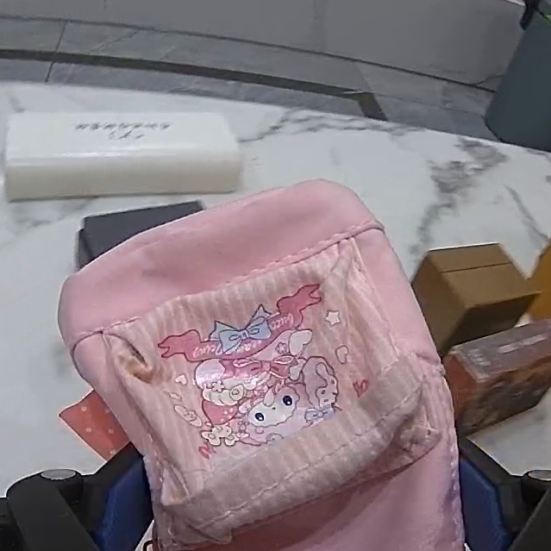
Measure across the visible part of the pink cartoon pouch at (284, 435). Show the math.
Physical size ≈ 6.5 cm
Edges: (151, 489), (442, 373)
Size in pixels = sqrt((442 - 151)^2 + (489 - 373)^2) = 313 px
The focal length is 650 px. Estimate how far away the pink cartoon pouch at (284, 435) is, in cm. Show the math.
Depth = focal length * physical size / size in pixels = 650 * 6.5 / 313 = 13.5 cm
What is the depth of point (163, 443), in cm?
12.3
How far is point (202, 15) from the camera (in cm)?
152.3
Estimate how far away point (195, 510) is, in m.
0.117
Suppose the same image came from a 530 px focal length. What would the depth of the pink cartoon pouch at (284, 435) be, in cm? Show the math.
Depth = focal length * physical size / size in pixels = 530 * 6.5 / 313 = 11.0 cm
